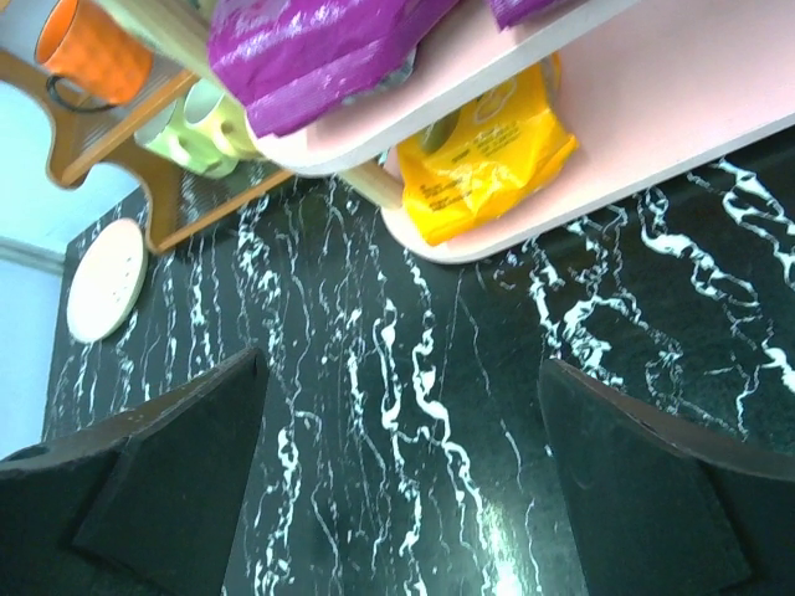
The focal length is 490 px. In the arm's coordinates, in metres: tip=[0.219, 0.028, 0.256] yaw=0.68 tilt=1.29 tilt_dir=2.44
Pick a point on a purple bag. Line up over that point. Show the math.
Purple bag: at (291, 58)
Going straight down, the gripper lands at: (591, 432)
Gap right in the image: about -0.052 m
Gap up in the image: about 0.149 m
Image right, in the arm's axes = (cos(yaw), sin(yaw)) = (cos(0.68), sin(0.68)) = (0.778, 0.629)
Image up, in the arm's axes = (-sin(yaw), cos(yaw)) = (-0.629, 0.778)
Move = gap right * image right + gap up * image up = -0.052 * (0.778, 0.629) + 0.149 * (-0.629, 0.778) = (-0.134, 0.083) m
New position = tip + move = (0.219, 0.028) + (-0.134, 0.083) = (0.085, 0.111) m
Distance to move = sqrt((-0.134)^2 + 0.083^2) = 0.158 m
Lined up before the move (within 0.02 m)? 0.158 >= 0.02, so no
